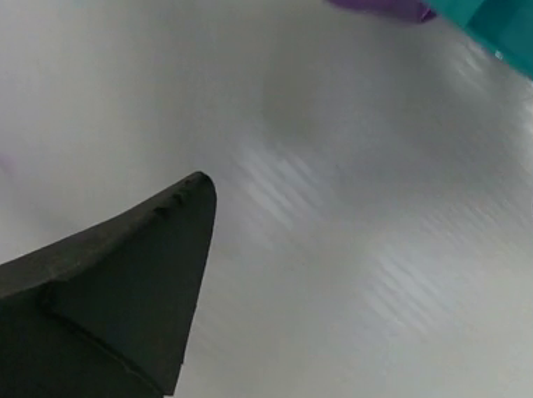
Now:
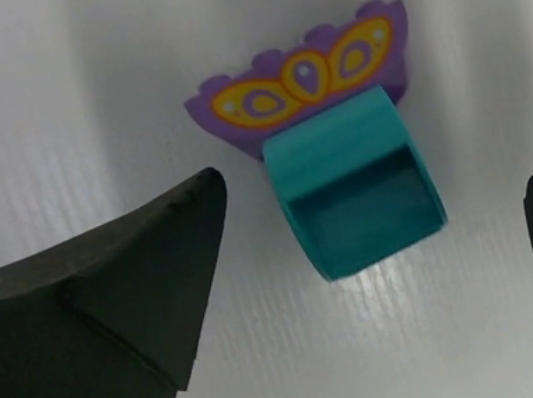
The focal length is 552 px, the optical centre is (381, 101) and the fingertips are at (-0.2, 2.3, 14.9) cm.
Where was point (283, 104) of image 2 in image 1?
out of view
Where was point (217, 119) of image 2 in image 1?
out of view
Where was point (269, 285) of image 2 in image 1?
[466, 134]
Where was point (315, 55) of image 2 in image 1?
out of view
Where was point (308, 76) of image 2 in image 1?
out of view
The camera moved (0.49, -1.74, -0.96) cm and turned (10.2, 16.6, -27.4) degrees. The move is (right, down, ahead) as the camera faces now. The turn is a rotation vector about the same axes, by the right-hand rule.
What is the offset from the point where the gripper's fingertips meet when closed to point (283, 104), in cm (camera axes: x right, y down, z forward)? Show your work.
In image 1: out of view, so can't triangulate
Depth by eye ≈ 14.3 cm
Right of the camera = (x - centre x) · depth / focal length = (283 - 381) · 14.3 / 552 = -2.5 cm
Down from the camera = (y - centre y) · depth / focal length = (104 - 101) · 14.3 / 552 = 0.1 cm
Offset = (right, down, depth) - fingertips = (-2.5, 0.1, 14.3) - (-0.2, 2.3, 14.9) = (-2.3, -2.2, -0.6) cm
Would the fingertips close on that exact spot? no
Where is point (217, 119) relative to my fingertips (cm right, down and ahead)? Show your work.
In image 1: out of view, so can't triangulate
Depth by eye ≈ 14.4 cm
Right of the camera = (x - centre x) · depth / focal length = (217 - 381) · 14.4 / 552 = -4.3 cm
Down from the camera = (y - centre y) · depth / focal length = (119 - 101) · 14.4 / 552 = 0.5 cm
Offset = (right, down, depth) - fingertips = (-4.3, 0.5, 14.4) - (-0.2, 2.3, 14.9) = (-4.1, -1.8, -0.5) cm
Would the fingertips close on that exact spot? maybe
